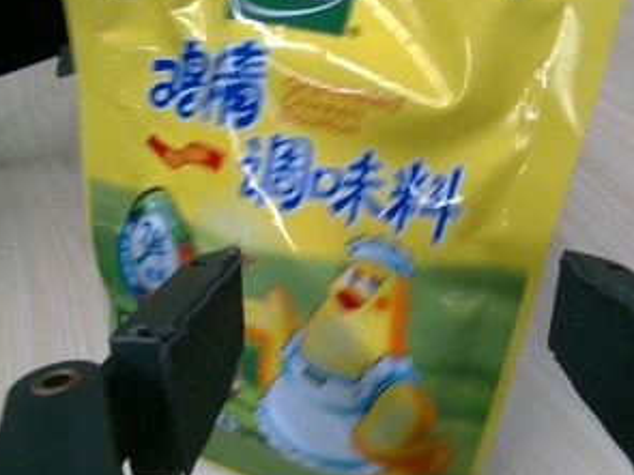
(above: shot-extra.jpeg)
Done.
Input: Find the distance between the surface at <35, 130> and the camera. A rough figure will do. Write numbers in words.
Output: three hundred forty-one millimetres
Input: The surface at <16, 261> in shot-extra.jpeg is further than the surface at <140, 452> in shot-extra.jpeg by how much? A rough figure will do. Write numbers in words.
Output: two hundred millimetres
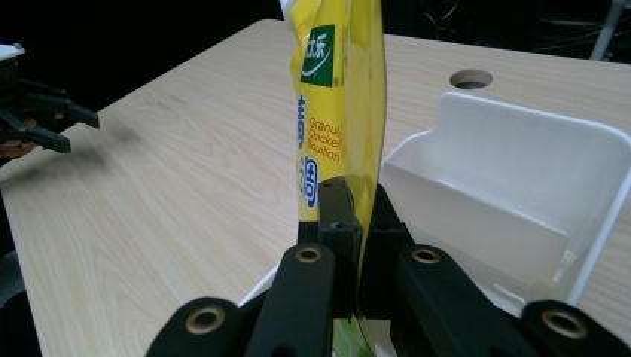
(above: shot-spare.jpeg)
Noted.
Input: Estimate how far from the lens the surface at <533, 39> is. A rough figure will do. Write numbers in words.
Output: one thousand four hundred fifty-five millimetres
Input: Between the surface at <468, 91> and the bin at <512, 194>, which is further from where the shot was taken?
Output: the surface at <468, 91>
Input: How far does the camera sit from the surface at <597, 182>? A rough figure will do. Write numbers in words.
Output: one hundred ninety-six millimetres
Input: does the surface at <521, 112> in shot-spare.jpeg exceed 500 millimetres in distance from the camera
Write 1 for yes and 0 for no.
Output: 0
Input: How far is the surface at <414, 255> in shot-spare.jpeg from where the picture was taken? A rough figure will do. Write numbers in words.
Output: seventy-three millimetres
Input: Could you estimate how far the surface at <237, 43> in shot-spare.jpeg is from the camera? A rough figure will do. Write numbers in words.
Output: six hundred seventy-one millimetres
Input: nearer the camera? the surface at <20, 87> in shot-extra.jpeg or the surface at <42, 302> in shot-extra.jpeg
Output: the surface at <42, 302> in shot-extra.jpeg
